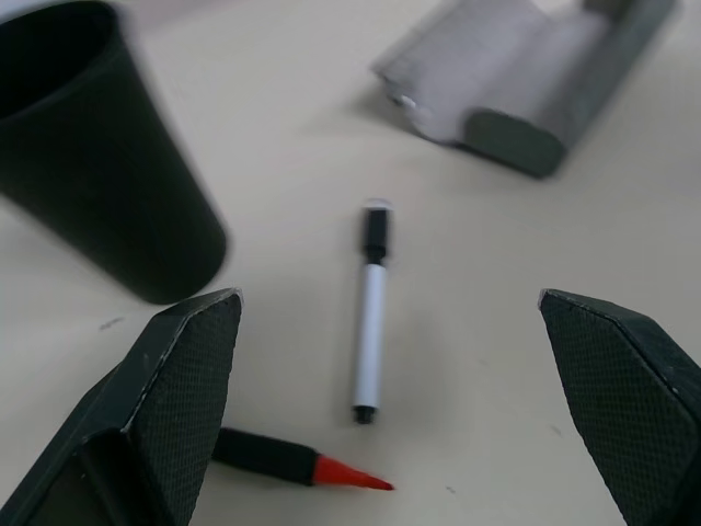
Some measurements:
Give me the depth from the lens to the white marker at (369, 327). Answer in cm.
It's about 18.8 centimeters away.
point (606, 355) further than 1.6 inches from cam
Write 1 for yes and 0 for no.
1
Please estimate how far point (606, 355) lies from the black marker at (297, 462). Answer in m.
They're about 0.121 meters apart.
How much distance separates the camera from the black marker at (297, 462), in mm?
Estimated at 160 millimeters.
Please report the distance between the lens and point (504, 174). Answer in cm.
I'd say 23.0 centimeters.
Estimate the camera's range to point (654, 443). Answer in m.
Point (654, 443) sits about 0.064 meters away.
